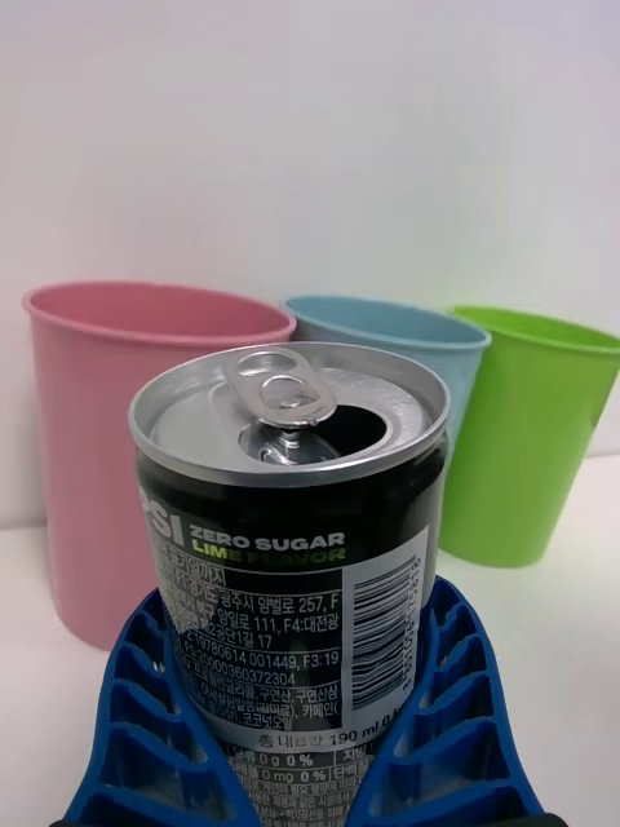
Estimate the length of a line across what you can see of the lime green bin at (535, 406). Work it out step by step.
True size ≈ 25.9 cm
Edges: (523, 564), (537, 316)
Size in pixels = √((537 - 523)² + (564 - 316)²) = 248 px
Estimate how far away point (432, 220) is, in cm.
49.1
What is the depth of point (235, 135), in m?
0.39
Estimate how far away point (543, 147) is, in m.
0.51
